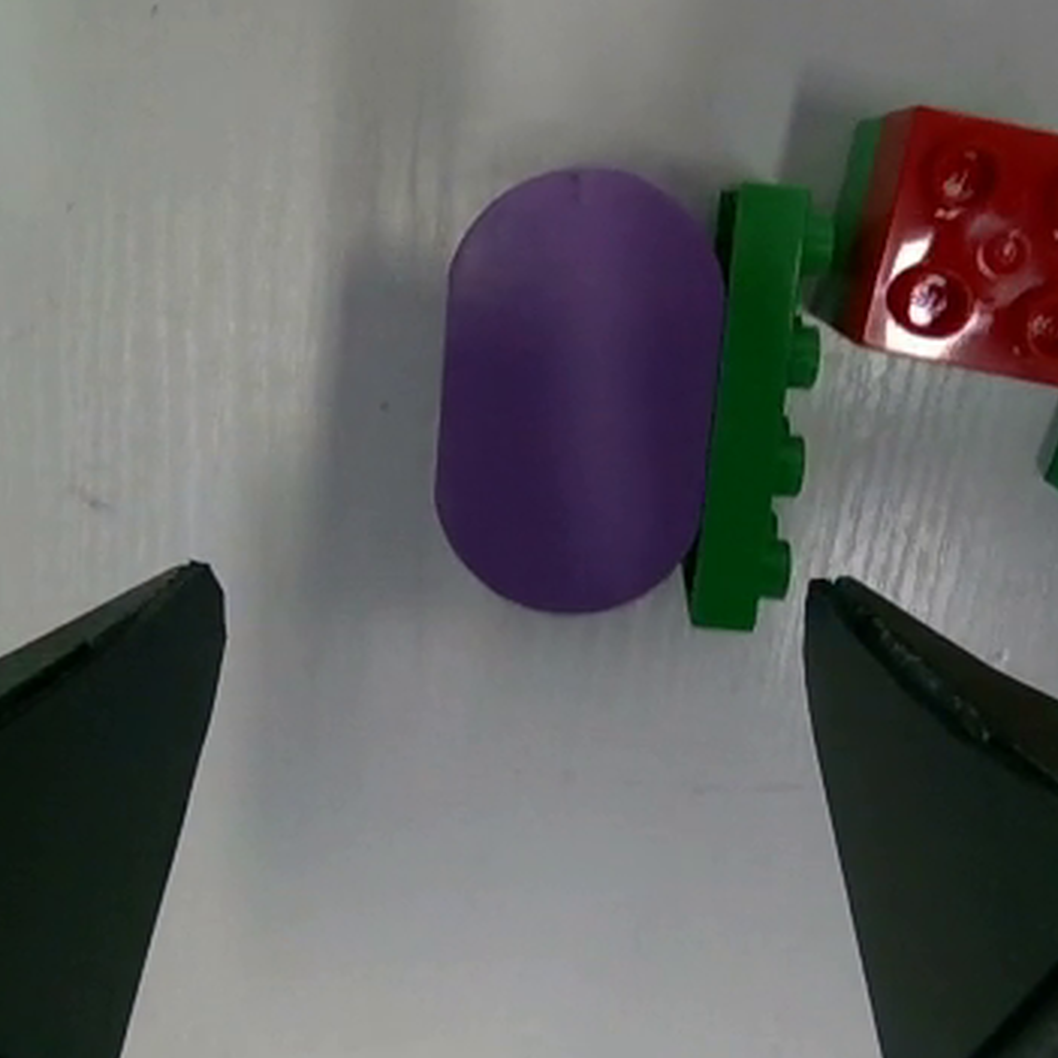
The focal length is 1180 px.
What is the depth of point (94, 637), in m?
0.12
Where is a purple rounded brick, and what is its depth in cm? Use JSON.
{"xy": [583, 287], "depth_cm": 16.1}
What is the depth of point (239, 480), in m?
0.20
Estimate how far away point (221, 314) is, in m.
0.20
